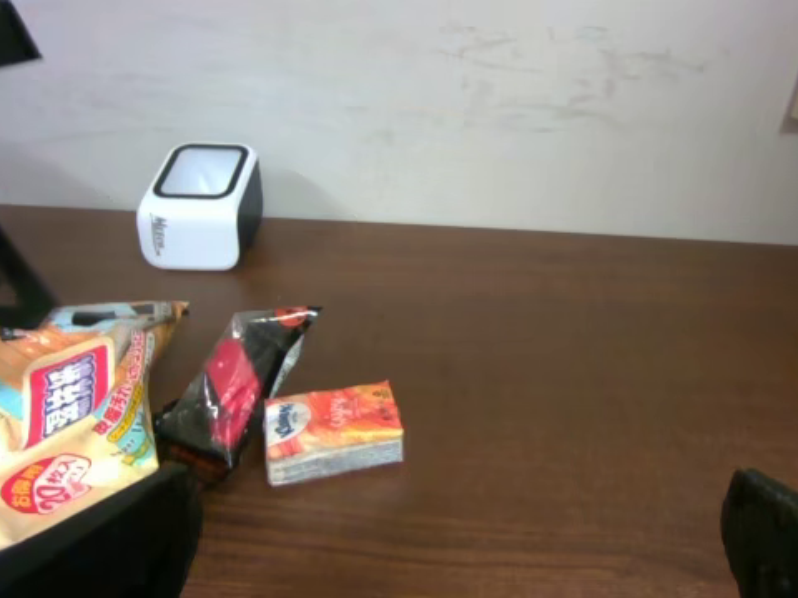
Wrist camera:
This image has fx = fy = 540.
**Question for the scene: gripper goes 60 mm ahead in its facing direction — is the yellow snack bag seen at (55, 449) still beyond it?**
yes

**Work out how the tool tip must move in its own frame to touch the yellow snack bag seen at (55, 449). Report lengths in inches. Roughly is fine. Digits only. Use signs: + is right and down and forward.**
[-8, 4, 5]

